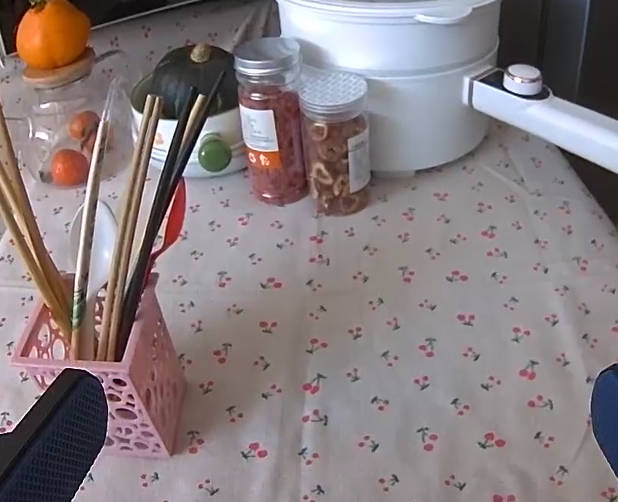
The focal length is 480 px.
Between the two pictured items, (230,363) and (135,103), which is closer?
(230,363)

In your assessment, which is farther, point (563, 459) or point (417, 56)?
point (417, 56)

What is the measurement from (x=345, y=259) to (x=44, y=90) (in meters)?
0.361

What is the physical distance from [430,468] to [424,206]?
0.268 m

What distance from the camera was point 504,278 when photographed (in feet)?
1.468

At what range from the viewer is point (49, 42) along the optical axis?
49.9 centimetres

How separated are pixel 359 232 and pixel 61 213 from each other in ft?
1.011

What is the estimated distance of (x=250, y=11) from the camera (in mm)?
765

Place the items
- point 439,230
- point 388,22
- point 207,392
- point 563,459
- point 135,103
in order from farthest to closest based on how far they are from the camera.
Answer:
point 135,103 → point 439,230 → point 388,22 → point 207,392 → point 563,459

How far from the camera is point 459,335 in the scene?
0.411 metres

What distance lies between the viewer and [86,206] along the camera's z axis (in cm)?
31.8

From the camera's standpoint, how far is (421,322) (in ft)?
1.390

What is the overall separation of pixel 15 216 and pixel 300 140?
28.2 centimetres

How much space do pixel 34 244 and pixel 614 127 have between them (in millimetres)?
444

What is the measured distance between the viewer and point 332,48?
473mm

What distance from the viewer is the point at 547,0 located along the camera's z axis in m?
0.635

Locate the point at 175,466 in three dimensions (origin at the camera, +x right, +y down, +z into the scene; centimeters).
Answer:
(-8.8, 14.1, 34.3)

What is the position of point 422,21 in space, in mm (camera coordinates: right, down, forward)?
(94, -192, 437)

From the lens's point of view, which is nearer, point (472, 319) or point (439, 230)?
point (472, 319)

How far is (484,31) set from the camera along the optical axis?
1.561 ft

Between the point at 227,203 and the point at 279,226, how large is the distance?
0.064m

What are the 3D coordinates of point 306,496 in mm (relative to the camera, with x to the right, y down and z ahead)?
(-3, 151, 323)

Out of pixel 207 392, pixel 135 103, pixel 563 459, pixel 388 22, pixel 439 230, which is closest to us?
pixel 563 459
